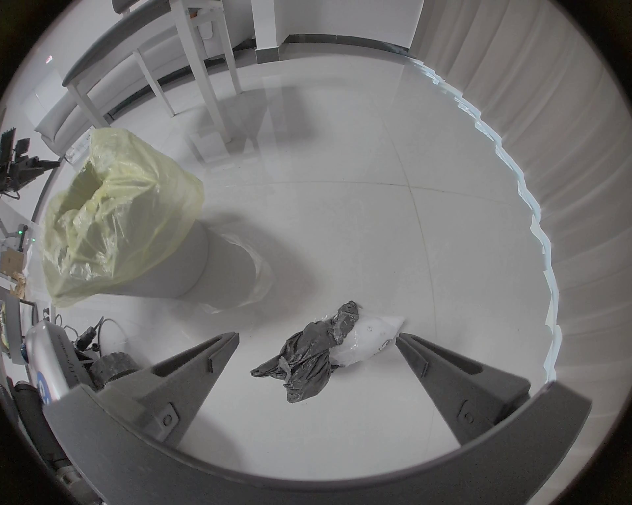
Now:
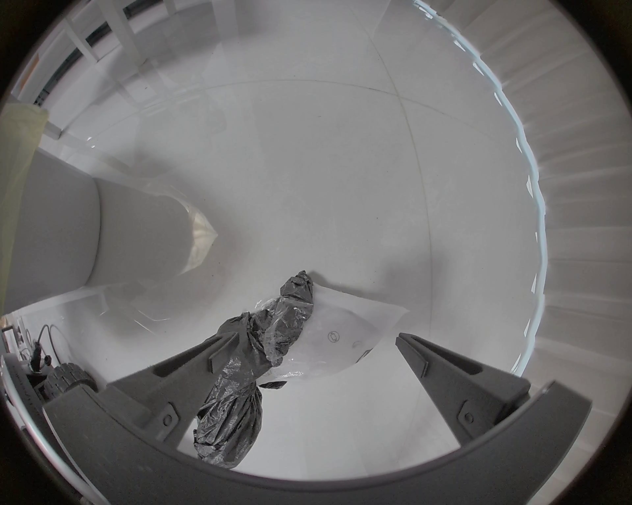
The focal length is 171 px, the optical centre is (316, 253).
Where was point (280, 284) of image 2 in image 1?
[337, 308]
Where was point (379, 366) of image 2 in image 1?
[398, 375]
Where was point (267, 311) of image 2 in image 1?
[332, 319]
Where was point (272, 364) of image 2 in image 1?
[337, 343]
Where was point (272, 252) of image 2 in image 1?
[332, 289]
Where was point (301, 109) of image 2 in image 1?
[349, 205]
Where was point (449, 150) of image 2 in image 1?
[447, 221]
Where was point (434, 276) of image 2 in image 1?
[436, 310]
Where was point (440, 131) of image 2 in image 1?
[440, 208]
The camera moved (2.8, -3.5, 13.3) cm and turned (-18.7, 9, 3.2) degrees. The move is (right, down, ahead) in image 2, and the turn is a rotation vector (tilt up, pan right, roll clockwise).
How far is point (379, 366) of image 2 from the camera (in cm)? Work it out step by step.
In image 1: (398, 375)
Lens distortion: too large to triangulate
Estimated depth ≈ 20.2 cm
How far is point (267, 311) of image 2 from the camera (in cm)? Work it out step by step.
In image 1: (332, 319)
Lens distortion: small
With the camera's turn undone = (332, 319) rotated by (18.7, -9, -3.2) degrees = (307, 260)
Shift in y = 260 − 311 = -51 px
Pixels from centre = 260 − 253 = 7 px
Depth = (focal length × move down − pixels from centre × move ahead) / shift = (171 × (-3.5) − 7 × 13.3) / (-51) = (-598.5 − 93.1) / (-51) = -691.6 / (-51) = 13.6 cm
